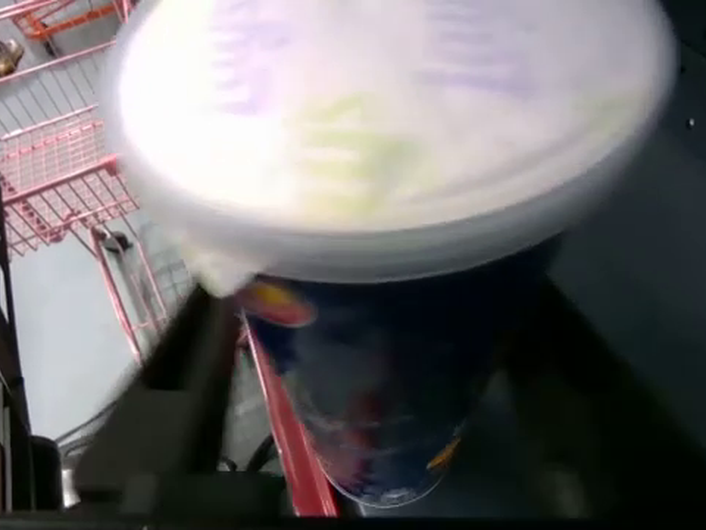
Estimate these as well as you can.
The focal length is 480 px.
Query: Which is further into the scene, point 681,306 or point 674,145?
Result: Point 674,145 is further away.
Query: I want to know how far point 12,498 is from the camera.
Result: Roughly 37.0 centimetres.
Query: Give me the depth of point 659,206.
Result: Roughly 31.8 centimetres.
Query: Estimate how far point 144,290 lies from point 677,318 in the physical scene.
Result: That's roughly 125.2 centimetres.
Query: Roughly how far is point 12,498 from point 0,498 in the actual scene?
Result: The distance is about 1.0 centimetres.
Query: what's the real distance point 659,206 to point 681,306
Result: They're about 7.5 centimetres apart.
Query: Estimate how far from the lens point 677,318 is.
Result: 27.1 centimetres or so.
